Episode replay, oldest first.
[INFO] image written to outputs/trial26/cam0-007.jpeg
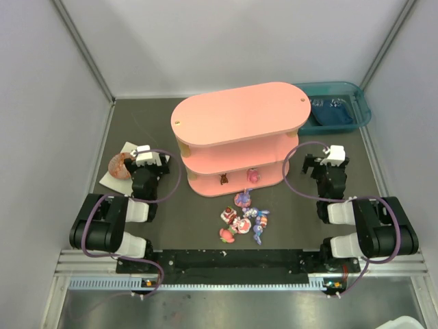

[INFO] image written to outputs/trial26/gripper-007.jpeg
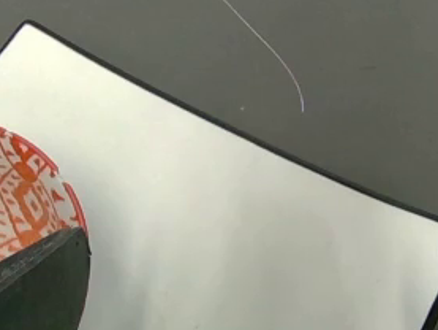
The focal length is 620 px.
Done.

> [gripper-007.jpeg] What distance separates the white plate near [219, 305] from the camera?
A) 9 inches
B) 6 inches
A
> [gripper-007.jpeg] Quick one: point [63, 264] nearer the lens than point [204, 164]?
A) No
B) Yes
B
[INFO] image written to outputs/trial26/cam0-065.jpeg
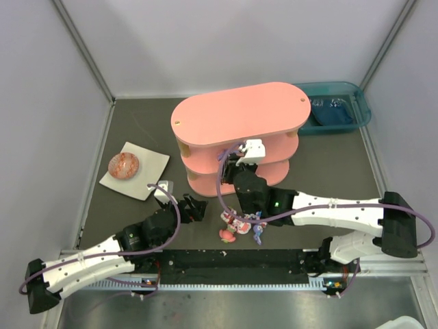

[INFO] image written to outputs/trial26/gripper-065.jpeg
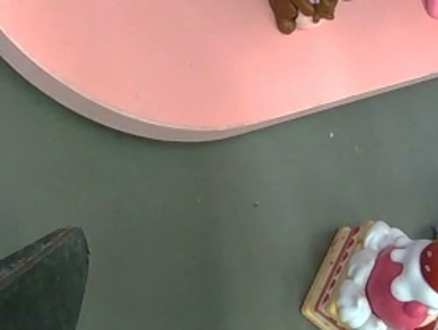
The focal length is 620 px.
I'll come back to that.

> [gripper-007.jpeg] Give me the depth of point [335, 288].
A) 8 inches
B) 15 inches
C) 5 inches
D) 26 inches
A
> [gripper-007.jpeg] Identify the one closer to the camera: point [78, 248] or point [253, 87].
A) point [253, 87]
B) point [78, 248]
B
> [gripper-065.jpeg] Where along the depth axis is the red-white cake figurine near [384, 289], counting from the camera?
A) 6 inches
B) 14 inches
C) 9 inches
C
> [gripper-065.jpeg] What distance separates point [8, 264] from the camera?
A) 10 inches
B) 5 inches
B
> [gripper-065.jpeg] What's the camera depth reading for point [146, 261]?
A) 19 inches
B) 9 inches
B
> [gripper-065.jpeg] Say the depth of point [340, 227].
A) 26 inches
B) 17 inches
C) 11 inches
C
